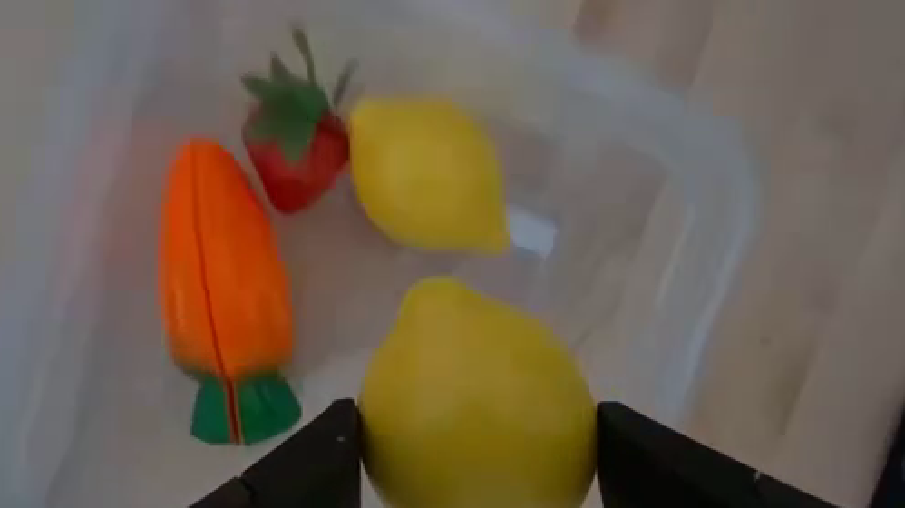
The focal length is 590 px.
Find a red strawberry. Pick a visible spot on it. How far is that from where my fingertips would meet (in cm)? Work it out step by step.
Where the fingertips would meet: pixel (481, 435), depth ≈ 11.0 cm
Red strawberry: pixel (296, 136), depth ≈ 16.7 cm
Ahead = object depth − fingertip depth = 16.7 − 11.0 = 5.7 cm
Right of the fingertips ≈ -4.7 cm
Down from the fingertips ≈ -7.5 cm
Distance = √(ahead² + right² + down²) = √(5.7² + (-4.7)² + (-7.5)²) = 10.5 cm
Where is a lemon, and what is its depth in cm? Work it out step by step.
Pixel: (477, 407)
Opposite edges: (368, 369), (586, 488)
Size in pixels = √((586 − 368)² + (488 − 369)²) = 248 px
Real size ≈ 4.2 cm
Distance from the camera = focal length × real size ÷ size in pixels = 590 × 4.2 ÷ 248 = 10.0 cm
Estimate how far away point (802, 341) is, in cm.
24.8
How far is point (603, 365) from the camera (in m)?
0.233
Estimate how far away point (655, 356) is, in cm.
23.6
